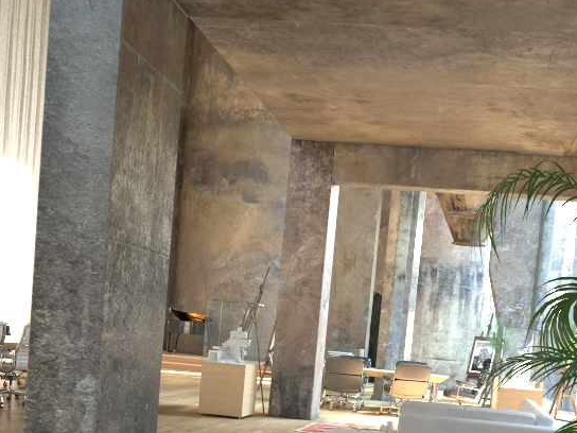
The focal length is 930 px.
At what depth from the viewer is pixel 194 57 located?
29.5 metres

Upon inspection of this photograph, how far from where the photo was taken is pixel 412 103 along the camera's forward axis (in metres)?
10.8

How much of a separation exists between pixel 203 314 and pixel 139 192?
21642mm

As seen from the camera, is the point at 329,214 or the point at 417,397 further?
the point at 417,397

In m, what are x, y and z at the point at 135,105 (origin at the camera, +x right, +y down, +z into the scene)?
(-0.91, -0.64, 5.92)

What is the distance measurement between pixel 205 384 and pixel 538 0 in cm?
773

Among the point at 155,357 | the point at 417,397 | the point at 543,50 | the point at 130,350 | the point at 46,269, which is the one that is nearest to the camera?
the point at 46,269

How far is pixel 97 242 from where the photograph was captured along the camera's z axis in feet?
18.2

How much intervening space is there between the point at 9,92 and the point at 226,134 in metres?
7.50

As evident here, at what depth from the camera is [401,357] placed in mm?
20635

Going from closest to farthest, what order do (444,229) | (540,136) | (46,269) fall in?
1. (46,269)
2. (540,136)
3. (444,229)

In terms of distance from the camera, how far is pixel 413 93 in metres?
10.4

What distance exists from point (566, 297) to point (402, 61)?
6190mm

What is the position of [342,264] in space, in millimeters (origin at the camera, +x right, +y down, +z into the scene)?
(1138, 1018, 20067)

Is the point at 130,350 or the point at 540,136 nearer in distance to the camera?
the point at 130,350

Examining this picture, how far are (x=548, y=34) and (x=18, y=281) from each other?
54.8 ft

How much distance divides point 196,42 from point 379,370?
16.4m

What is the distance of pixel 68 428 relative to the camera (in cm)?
545

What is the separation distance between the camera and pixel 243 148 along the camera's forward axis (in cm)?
2763

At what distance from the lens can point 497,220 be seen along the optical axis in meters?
19.1

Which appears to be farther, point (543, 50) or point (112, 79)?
point (543, 50)

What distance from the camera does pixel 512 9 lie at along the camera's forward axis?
237 inches

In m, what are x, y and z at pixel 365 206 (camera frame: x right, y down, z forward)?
(1.63, -0.20, 20.15)
